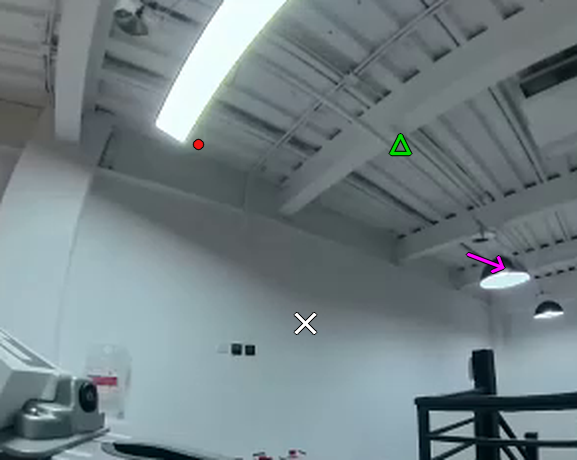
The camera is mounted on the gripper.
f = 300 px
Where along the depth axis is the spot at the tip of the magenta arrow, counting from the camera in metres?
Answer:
2.4
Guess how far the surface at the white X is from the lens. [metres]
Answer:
2.8
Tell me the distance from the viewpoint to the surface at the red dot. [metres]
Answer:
2.7
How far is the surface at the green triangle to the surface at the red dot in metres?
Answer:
1.7
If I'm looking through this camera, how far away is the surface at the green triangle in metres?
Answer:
2.6
